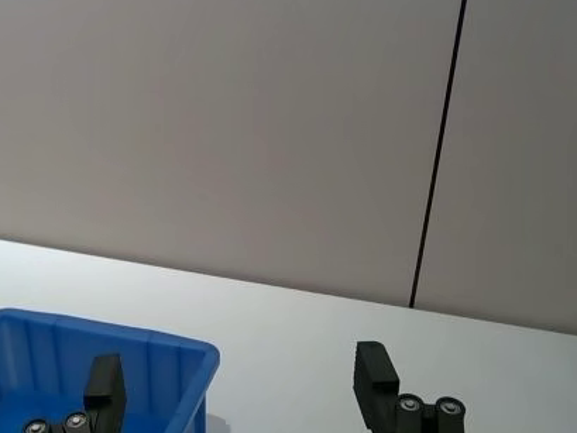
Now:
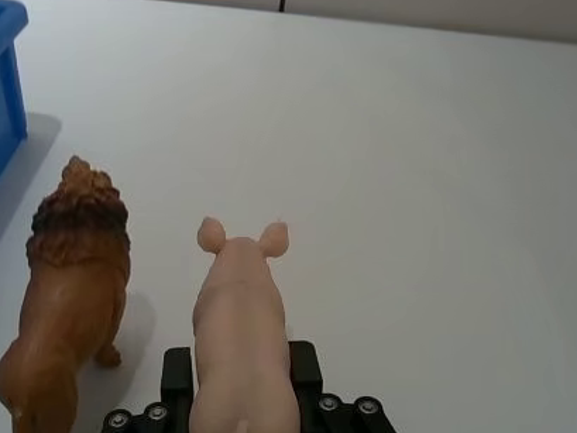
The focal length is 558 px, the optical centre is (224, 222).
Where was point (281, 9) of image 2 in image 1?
[411, 304]
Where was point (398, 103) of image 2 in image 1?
[525, 422]
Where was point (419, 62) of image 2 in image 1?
[544, 372]
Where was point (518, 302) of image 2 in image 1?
out of view
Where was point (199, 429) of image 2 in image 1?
out of view
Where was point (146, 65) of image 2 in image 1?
[296, 364]
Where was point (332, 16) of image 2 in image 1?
[458, 311]
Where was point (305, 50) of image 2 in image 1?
[434, 352]
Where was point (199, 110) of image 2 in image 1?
[343, 419]
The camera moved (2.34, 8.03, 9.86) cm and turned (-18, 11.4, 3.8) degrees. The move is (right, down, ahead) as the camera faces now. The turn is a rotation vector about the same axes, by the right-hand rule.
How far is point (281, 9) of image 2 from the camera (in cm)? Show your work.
Match in image 1: (411, 304)
Lens distortion: small
With the camera's turn undone = (411, 304) rotated by (18, -11.4, -3.8) degrees = (293, 118)
Shift in y = 118 − 9 = 109 px
Pixels from centre = 118 − 222 = -104 px
Depth = (focal length × move down − pixels from centre × move ahead) ÷ shift = (558 × 8.03 − (-104) × 9.86) ÷ 109 = (4480.74 − (-1025.44)) ÷ 109 = 5506.18 ÷ 109 = 50.5 cm
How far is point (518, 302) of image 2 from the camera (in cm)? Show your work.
Match in image 1: out of view, so can't triangulate
Depth ≈ 25.6 cm
